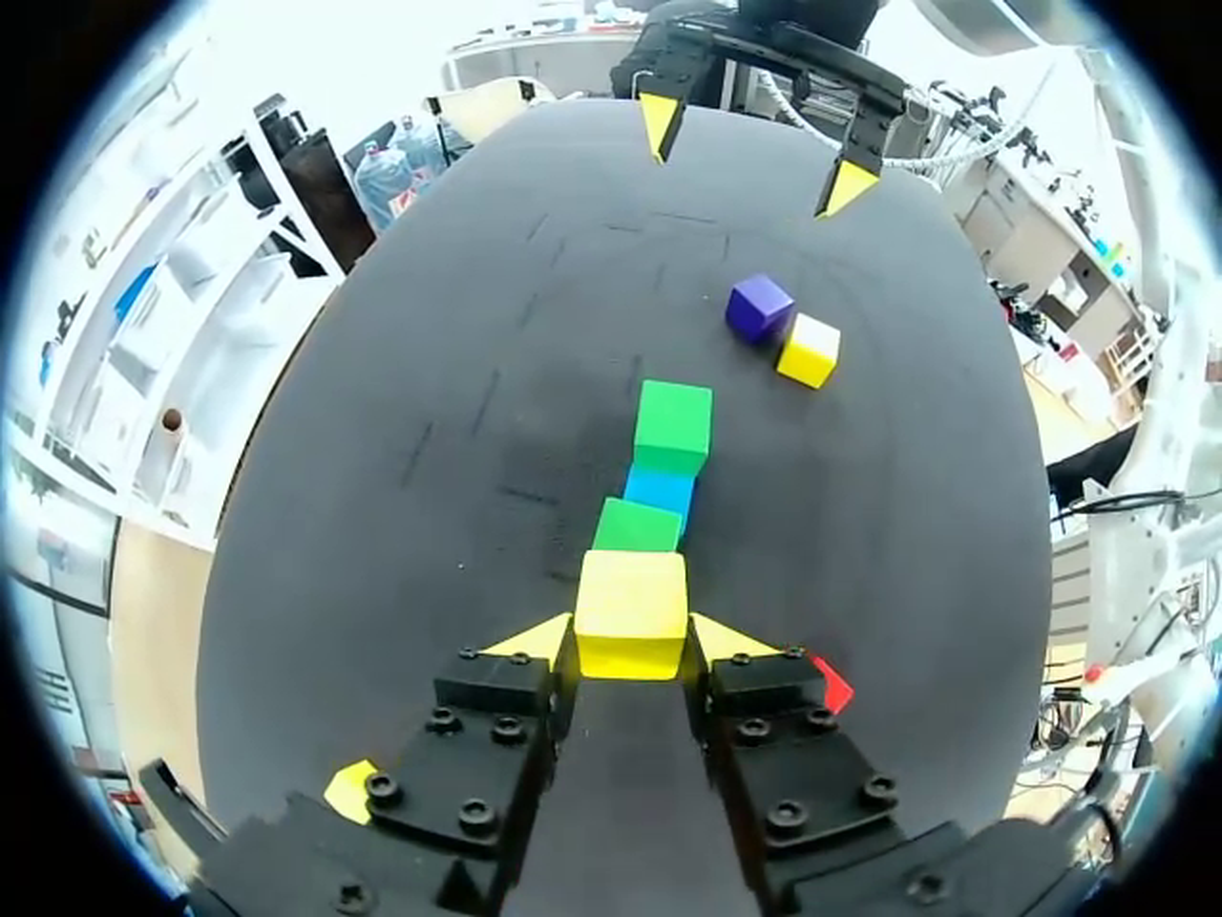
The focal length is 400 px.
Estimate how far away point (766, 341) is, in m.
0.251
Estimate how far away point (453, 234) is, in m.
0.301
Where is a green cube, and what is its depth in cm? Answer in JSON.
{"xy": [673, 440], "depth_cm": 15.9}
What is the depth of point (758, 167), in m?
0.351
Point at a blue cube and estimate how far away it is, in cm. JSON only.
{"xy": [655, 488], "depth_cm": 18.4}
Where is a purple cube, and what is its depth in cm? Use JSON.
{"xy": [757, 310], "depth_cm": 22.6}
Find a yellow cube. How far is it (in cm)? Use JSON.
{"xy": [631, 619], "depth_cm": 10.2}
